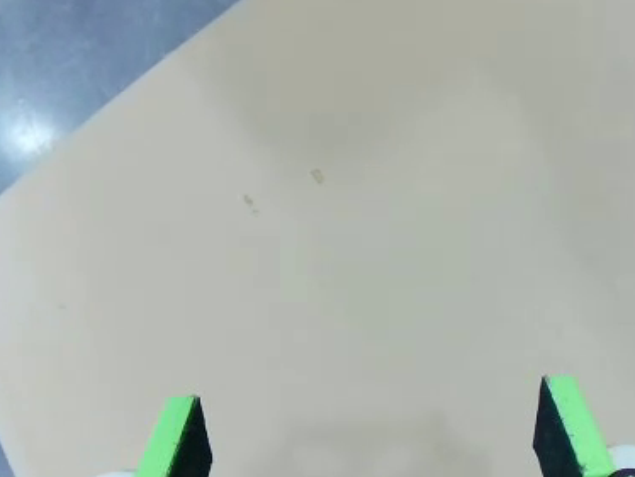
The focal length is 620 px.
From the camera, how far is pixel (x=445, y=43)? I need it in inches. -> Around 18.1 in
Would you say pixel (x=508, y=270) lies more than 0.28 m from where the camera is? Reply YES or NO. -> YES
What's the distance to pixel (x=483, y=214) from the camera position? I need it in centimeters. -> Around 42.4 cm
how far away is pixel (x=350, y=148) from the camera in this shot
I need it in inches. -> Around 18.2 in
